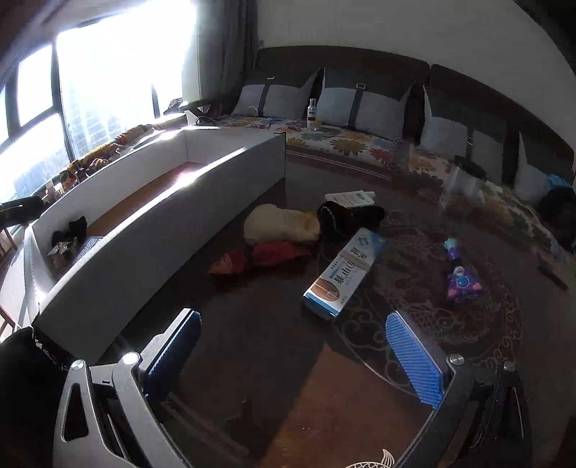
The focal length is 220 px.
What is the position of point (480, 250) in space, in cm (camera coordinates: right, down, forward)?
(36.2, 0.6, 31.0)

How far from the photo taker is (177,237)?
24.7 cm

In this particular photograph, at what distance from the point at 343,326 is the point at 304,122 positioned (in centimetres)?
127.5

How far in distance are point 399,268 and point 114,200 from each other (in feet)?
1.89

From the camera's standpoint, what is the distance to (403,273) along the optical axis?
0.27 metres

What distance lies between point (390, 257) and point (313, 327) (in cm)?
15.7

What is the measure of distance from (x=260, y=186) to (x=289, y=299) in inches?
9.03

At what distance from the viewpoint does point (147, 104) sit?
7.357ft

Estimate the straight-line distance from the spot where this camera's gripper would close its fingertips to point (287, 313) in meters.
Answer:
0.11

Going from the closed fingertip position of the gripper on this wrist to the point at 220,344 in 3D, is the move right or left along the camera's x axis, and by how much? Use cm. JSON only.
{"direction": "left", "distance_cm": 7.3}

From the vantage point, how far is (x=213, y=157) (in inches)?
19.42

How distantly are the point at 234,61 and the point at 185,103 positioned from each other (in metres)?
0.57

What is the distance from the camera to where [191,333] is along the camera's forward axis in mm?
97

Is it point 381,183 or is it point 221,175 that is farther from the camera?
point 381,183

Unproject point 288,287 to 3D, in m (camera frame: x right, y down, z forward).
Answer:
(-0.003, 0.047, 0.255)

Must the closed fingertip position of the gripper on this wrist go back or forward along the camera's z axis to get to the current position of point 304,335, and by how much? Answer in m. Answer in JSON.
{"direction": "forward", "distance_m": 0.083}

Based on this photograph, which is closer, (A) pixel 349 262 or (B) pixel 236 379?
(B) pixel 236 379

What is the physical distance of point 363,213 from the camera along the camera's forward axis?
29.7cm

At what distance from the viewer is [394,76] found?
3.019 ft

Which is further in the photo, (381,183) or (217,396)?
(381,183)

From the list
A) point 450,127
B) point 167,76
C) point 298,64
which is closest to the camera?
point 450,127

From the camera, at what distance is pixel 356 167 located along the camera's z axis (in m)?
0.53

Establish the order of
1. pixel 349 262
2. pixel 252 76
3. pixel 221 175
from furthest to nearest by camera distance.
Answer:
1. pixel 252 76
2. pixel 221 175
3. pixel 349 262

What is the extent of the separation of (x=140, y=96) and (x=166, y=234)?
3.53 meters

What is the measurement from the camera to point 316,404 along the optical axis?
15.9cm

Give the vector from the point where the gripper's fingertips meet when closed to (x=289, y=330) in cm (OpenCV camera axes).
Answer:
(-0.4, 4.8, 8.6)

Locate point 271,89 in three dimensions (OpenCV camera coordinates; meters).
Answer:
(-0.138, -1.054, 1.209)
